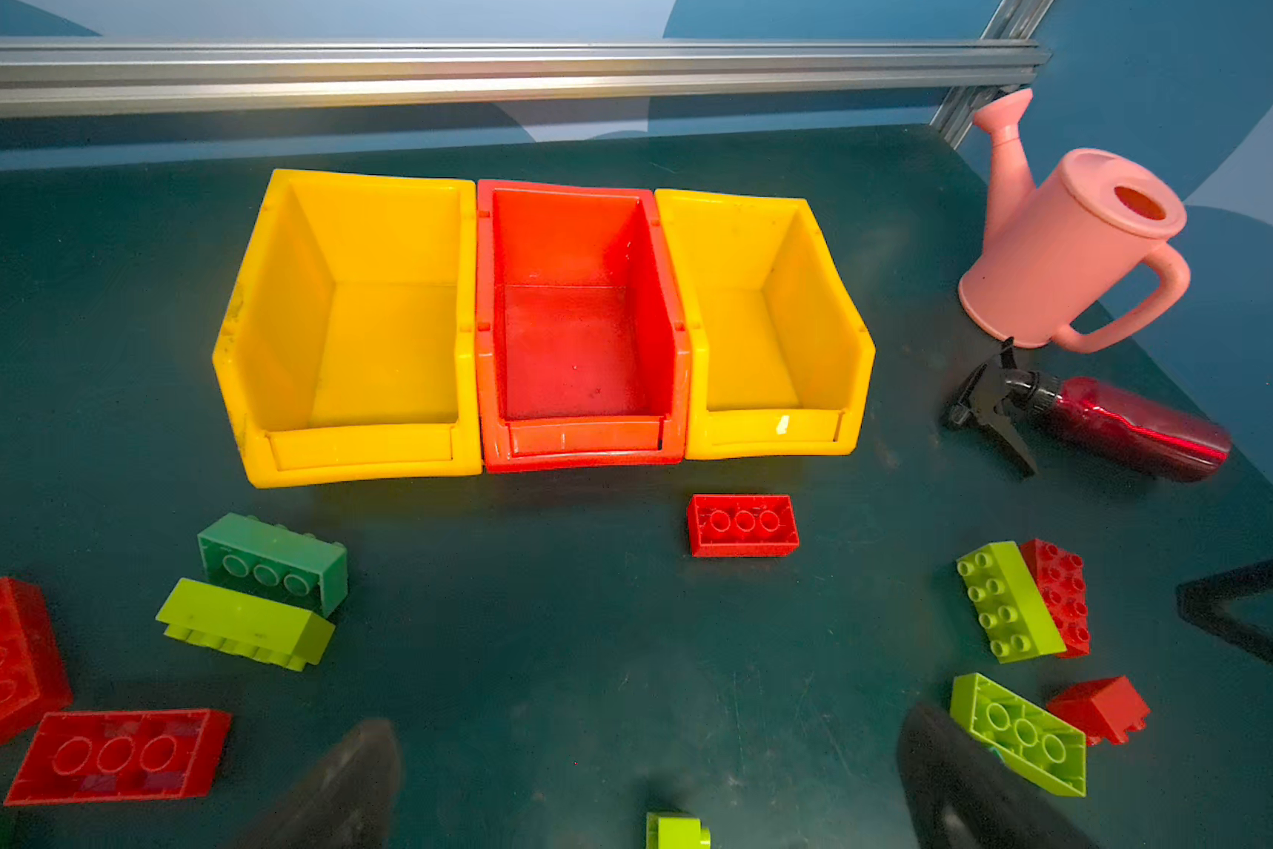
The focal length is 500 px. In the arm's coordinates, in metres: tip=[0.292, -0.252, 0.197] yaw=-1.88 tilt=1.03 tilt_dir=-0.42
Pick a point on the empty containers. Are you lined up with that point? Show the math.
Empty containers: at (268, 345)
Where the gripper would land if lowered vertically: (573, 745)
Error right in the image ≈ -0.177 m
Error up in the image ≈ 0.174 m
Image right, in the arm's axes = (cos(yaw), sin(yaw)) = (cos(-1.88), sin(-1.88)) = (-0.304, -0.953)
Image up, in the arm's axes = (-sin(yaw), cos(yaw)) = (0.953, -0.304)
Move = error right × image right + error up × image up = -0.177 × (-0.304, -0.953) + 0.174 × (0.953, -0.304) = (0.220, 0.116) m
New position = tip + move = (0.292, -0.252) + (0.220, 0.116) = (0.512, -0.136) m
Length of the move = √(0.220² + 0.116²) = 0.249 m
Lined up (within 0.02 m)? 0.249 ≥ 0.02, so no
